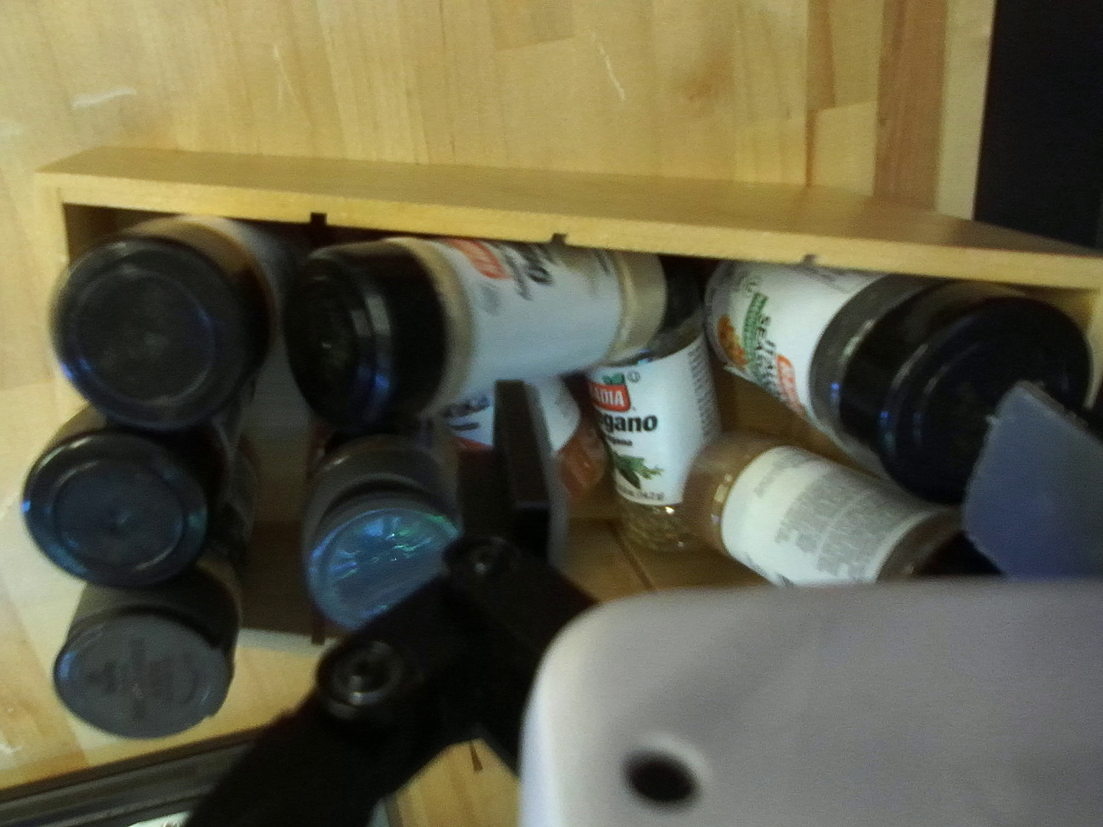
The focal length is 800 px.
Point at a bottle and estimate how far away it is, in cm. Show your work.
Position in the image: (889, 354)
Edges: (884, 473), (904, 276)
Size in pixels = √((904 - 884)² + (473 - 276)²) = 198 px
Real size ≈ 5.1 cm
Depth = focal length · real size / size in pixels = 800 · 5.1 / 198 = 20.6 cm
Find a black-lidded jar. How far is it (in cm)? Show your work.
Position in the image: (164, 314)
Edges: (52, 310), (273, 332)
Size in pixels = √((273 - 52)² + (332 - 310)²) = 222 px
Real size ≈ 4.6 cm
Depth = focal length · real size / size in pixels = 800 · 4.6 / 222 = 16.6 cm
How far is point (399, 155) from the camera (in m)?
0.283
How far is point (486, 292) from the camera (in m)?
0.198
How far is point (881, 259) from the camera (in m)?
0.198
